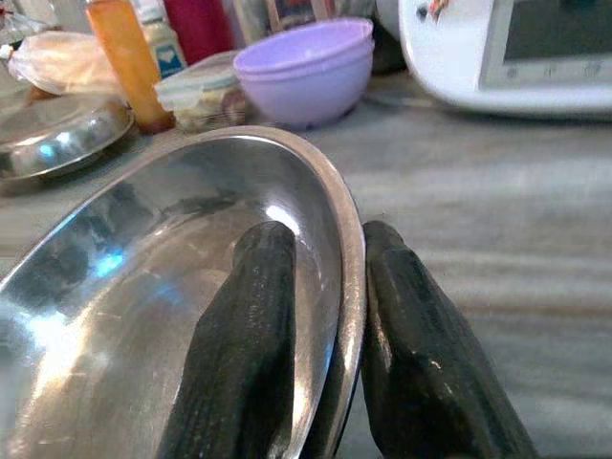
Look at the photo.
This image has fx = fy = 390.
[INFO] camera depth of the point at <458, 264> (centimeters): 18.0
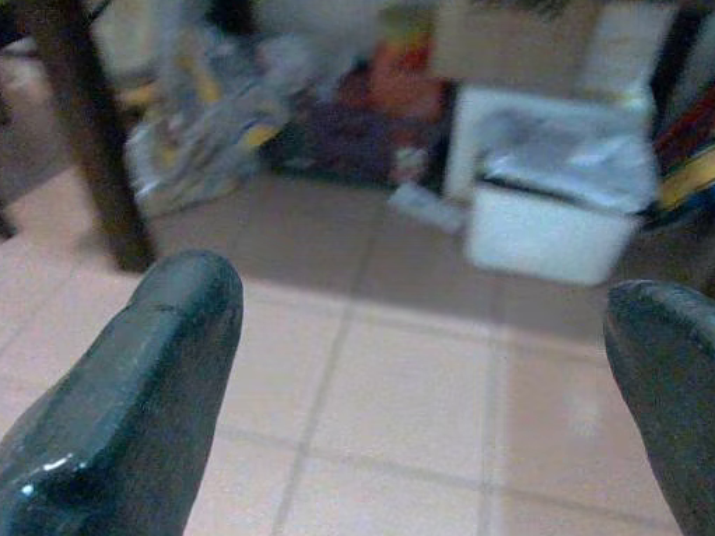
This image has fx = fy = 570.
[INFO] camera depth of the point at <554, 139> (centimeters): 104.5
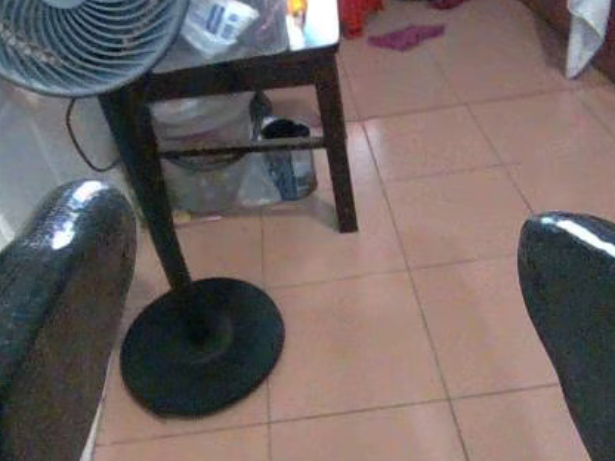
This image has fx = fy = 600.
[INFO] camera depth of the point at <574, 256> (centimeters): 8.7
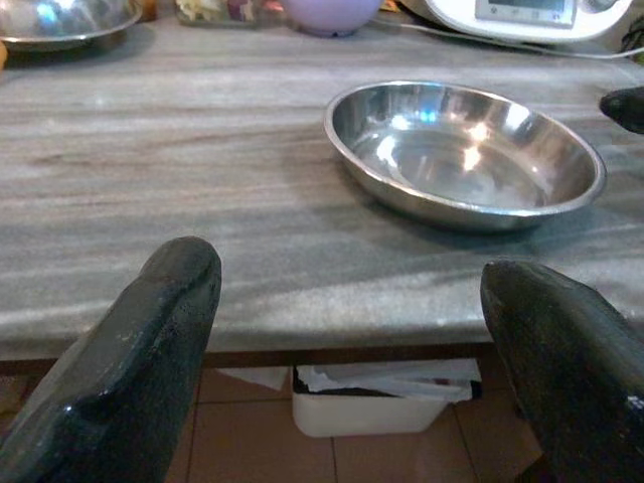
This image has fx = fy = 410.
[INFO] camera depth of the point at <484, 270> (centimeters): 10.4
